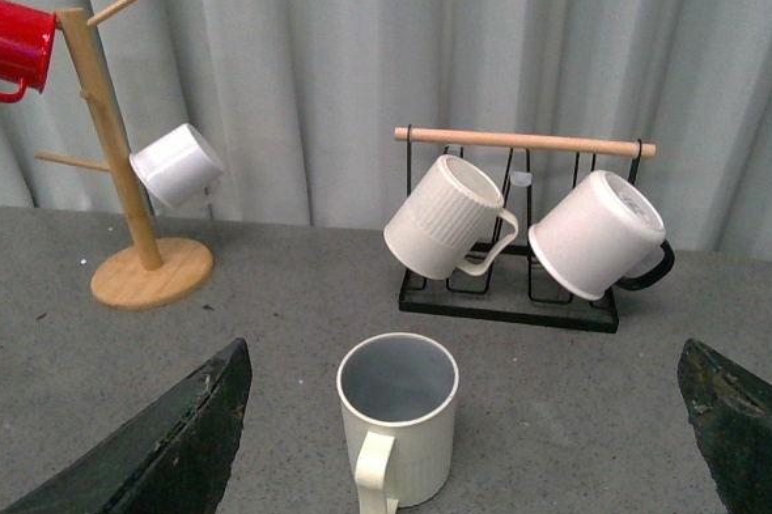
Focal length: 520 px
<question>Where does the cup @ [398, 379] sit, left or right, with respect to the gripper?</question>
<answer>That's left.</answer>
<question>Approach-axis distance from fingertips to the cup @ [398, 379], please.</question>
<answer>Something like 204 millimeters.</answer>
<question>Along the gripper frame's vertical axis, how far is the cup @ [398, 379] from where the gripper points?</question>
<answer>Shift 216 millimeters down.</answer>
